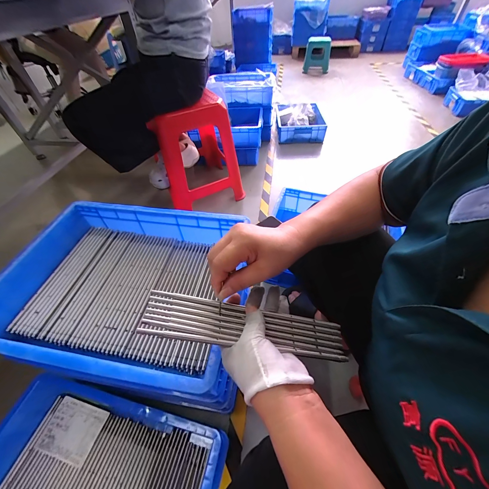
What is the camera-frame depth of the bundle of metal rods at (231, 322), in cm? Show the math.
Opposite edges: (144, 312), (343, 341)
Physical size across the view: about 25.2 cm
Size in pixels = sqrt((343 - 144)^2 + (341 - 312)^2) = 201 px
Focal length: about 230 px
Distance from the camera = focal length * physical size / size in pixels = 230 * 25.2 / 201 = 28.8 cm
